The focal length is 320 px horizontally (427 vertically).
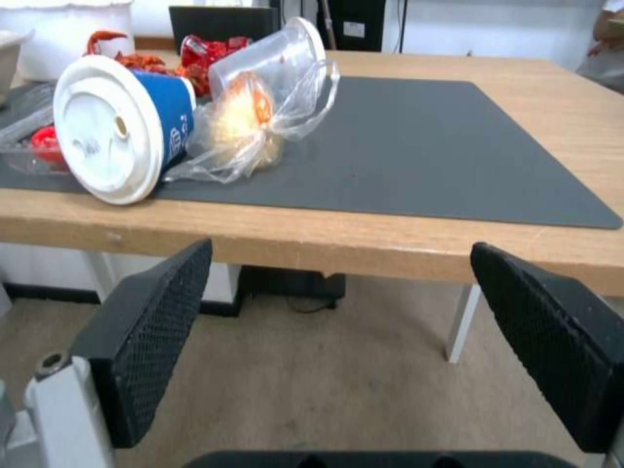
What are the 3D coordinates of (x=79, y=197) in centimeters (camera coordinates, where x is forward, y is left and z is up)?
(28.5, 21.1, 2.7)

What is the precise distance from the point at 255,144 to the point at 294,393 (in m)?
0.826

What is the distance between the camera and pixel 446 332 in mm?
1161

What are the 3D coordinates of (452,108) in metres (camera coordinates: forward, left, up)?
(0.456, -0.204, 0.140)

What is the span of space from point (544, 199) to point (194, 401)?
3.224ft

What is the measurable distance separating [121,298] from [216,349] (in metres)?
1.094

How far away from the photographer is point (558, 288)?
86 millimetres

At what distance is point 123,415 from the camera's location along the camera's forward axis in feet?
0.220

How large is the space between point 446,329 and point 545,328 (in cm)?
120.0

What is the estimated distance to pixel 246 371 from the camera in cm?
104.4

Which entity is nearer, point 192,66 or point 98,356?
point 98,356

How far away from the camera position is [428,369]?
1.055m

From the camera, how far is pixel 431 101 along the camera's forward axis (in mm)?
478

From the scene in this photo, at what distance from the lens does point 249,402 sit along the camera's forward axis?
0.970m

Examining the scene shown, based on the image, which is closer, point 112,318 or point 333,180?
point 112,318

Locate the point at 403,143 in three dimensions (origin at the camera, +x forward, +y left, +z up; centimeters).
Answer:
(36.3, -10.6, 8.1)

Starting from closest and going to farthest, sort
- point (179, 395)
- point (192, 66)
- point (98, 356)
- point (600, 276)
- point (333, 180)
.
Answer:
point (98, 356), point (600, 276), point (333, 180), point (192, 66), point (179, 395)

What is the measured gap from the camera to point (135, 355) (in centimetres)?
7.0

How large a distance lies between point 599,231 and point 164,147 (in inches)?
13.75

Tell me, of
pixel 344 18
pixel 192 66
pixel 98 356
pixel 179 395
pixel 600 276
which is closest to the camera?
pixel 98 356

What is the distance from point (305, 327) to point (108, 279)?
70.7cm

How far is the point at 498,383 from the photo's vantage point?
100.7 cm

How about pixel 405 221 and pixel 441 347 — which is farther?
pixel 441 347
